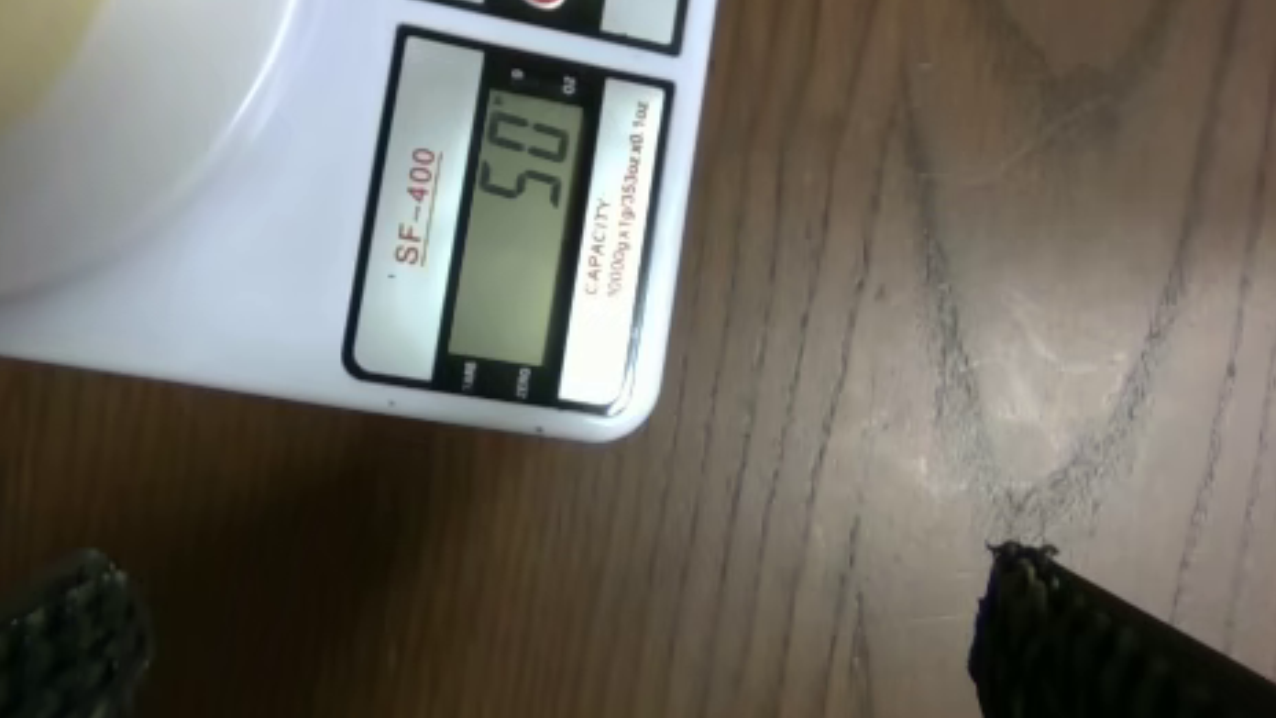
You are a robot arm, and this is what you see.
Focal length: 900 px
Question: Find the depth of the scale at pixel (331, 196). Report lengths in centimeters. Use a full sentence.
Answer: The depth of the scale at pixel (331, 196) is 16.7 cm.

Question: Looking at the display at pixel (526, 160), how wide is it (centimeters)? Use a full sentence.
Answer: The display at pixel (526, 160) is approximately 1.9 cm in width.

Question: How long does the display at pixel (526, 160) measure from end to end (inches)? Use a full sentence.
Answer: The real-world length of the display at pixel (526, 160) comes to approximately 2.0 in.

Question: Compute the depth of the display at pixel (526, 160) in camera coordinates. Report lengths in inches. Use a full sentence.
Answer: Measured from the camera, the display at pixel (526, 160) is 6.9 in away.

